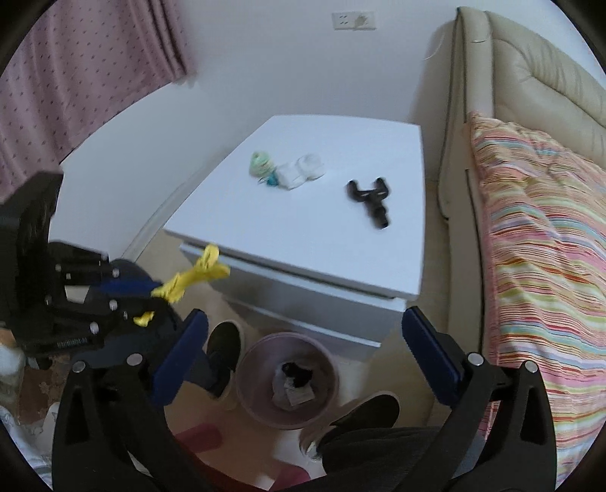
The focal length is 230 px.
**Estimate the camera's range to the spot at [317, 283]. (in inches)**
I'd say 10.6 in.

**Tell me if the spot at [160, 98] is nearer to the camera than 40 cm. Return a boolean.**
False

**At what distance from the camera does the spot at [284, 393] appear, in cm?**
Depth: 53.0 cm.

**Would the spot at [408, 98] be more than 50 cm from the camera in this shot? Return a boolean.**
True

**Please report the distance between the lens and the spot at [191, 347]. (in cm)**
The depth is 8.6 cm.

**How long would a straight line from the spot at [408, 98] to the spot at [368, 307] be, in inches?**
Approximately 36.6 in.

